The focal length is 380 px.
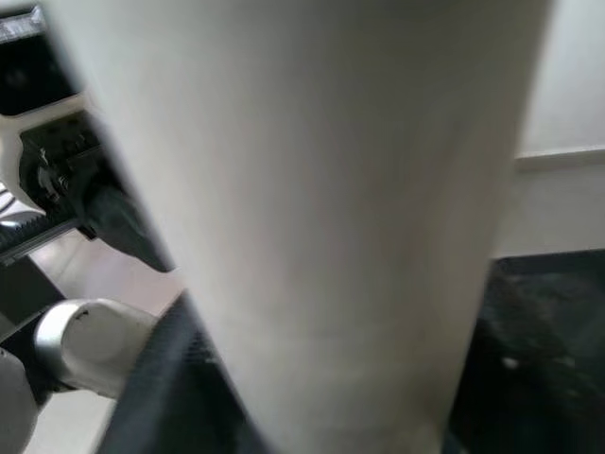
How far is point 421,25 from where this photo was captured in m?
0.038

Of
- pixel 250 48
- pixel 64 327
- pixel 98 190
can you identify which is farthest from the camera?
pixel 64 327

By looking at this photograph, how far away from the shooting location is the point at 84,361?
271 millimetres

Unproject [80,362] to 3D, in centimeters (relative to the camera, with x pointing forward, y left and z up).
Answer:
(27.0, 16.1, -10.1)

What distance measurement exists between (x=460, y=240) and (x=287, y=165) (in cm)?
2.6

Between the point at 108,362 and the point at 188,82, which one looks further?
the point at 108,362

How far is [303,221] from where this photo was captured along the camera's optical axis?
0.158 feet

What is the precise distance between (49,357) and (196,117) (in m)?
0.302

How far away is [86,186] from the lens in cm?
16.0

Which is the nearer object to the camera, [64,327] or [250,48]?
[250,48]

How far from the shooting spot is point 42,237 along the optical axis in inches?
6.66

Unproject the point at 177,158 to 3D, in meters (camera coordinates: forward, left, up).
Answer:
(0.050, 0.017, 0.008)

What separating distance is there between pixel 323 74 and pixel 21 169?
0.167 metres

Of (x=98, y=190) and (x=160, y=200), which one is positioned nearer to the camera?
(x=160, y=200)

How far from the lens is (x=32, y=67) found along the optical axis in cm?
14.8

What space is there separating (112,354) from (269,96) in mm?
297

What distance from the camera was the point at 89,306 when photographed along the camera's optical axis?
284mm

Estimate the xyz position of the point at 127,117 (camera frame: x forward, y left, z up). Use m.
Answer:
(0.050, 0.024, 0.014)

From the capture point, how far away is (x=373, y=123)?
0.138ft

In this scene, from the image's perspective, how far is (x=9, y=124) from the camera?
150 millimetres

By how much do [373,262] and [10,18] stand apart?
17.1 cm

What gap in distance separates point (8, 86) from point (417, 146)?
16.8cm

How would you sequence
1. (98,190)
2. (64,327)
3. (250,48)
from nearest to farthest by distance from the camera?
(250,48), (98,190), (64,327)
